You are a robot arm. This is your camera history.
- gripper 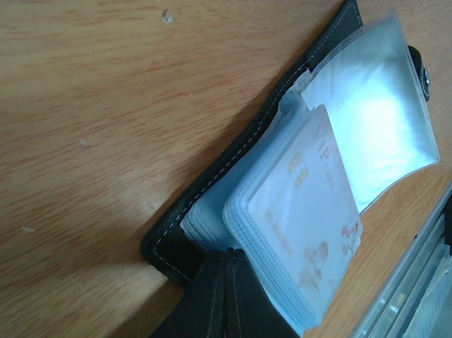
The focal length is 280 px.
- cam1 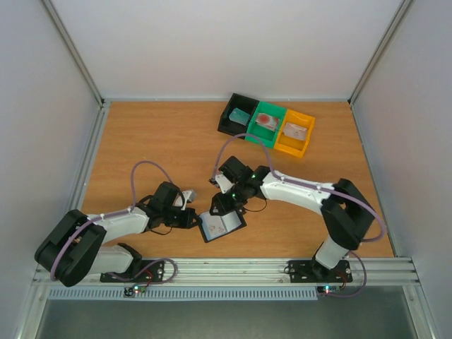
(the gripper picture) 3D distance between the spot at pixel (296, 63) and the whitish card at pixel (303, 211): 6.3 cm
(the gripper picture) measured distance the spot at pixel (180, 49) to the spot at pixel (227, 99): 2.3 cm
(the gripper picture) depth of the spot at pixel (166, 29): 8.0 cm
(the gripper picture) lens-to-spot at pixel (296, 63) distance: 11.8 cm
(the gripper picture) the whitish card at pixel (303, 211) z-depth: 10.4 cm
